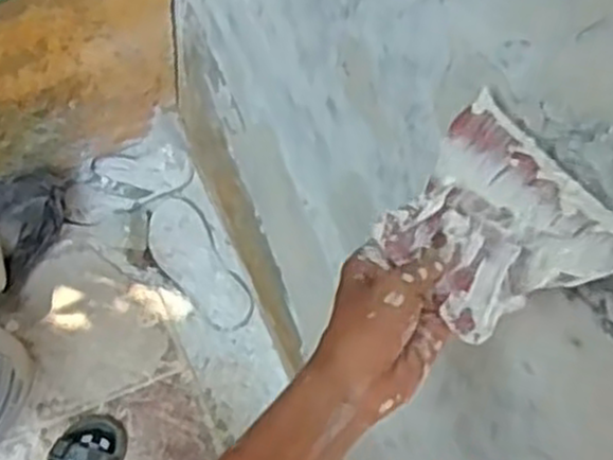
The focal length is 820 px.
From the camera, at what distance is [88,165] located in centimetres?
156.1

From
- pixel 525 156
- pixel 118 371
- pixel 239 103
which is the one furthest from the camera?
pixel 118 371

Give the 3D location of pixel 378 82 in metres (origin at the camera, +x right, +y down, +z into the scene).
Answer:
(0.057, -0.121, 0.684)

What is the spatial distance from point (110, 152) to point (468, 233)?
1183 mm

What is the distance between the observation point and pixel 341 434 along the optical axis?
46.4cm

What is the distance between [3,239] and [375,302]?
44.87 inches

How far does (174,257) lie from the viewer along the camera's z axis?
5.097ft

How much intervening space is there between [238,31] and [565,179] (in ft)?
1.95

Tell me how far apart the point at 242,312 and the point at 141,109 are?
1.380ft

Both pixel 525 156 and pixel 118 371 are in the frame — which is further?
pixel 118 371

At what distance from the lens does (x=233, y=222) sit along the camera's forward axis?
1.47 m

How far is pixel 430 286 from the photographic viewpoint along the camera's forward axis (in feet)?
1.66

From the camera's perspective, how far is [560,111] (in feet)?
1.58

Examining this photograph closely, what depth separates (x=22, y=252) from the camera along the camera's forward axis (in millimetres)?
1490

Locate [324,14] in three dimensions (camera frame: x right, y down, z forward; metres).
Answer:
(0.015, -0.191, 0.728)

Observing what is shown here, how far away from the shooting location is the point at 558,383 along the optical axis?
0.61 m

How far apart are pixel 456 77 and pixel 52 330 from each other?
111.6 cm

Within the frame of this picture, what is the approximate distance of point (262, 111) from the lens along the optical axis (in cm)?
104.0

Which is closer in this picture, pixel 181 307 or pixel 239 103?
pixel 239 103

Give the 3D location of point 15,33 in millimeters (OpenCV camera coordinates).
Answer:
(-413, -281, 1106)

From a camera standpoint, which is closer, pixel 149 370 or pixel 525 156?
pixel 525 156

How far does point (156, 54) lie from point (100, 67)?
3.99 inches

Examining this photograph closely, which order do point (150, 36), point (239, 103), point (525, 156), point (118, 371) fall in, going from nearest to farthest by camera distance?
point (525, 156)
point (239, 103)
point (150, 36)
point (118, 371)
